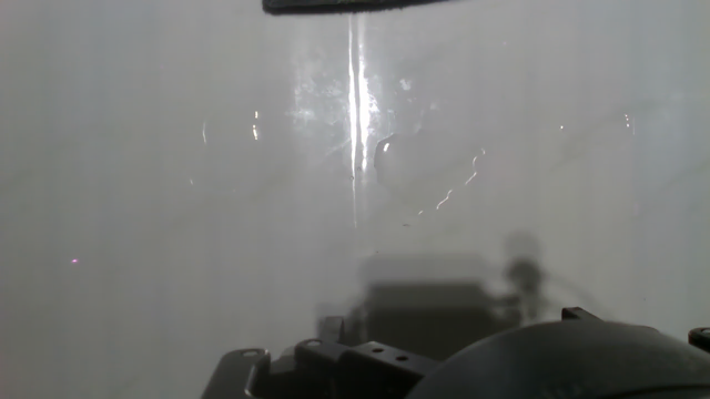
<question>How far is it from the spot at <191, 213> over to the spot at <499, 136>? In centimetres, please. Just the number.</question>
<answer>27.0</answer>
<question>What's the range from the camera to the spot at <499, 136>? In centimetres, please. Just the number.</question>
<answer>42.6</answer>
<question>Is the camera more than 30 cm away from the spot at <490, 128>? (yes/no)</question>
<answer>yes</answer>
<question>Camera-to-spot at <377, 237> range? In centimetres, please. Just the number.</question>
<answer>42.7</answer>
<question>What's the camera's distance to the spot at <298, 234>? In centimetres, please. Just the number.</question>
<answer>42.7</answer>
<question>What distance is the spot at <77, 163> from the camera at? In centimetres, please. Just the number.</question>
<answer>42.5</answer>
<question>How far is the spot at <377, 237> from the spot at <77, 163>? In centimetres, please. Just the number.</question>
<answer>26.2</answer>
